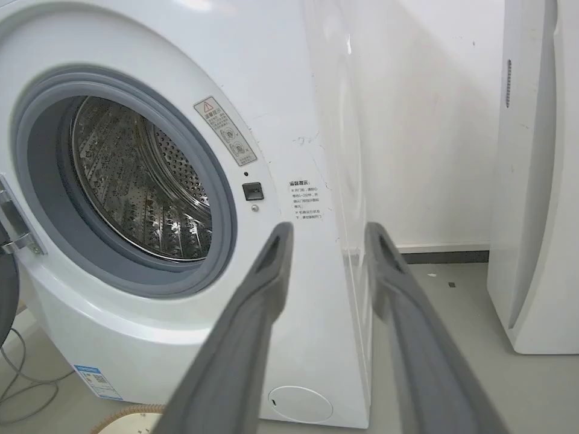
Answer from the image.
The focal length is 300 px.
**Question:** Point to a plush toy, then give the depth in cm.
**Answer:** not found

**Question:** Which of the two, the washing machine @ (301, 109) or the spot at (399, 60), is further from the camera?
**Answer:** the spot at (399, 60)

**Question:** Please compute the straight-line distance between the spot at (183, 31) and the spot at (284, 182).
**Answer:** around 17.1 cm

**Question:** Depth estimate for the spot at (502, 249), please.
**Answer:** around 57.2 cm

